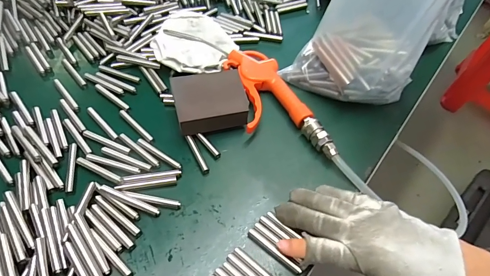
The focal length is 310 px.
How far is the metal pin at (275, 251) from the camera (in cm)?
28.4
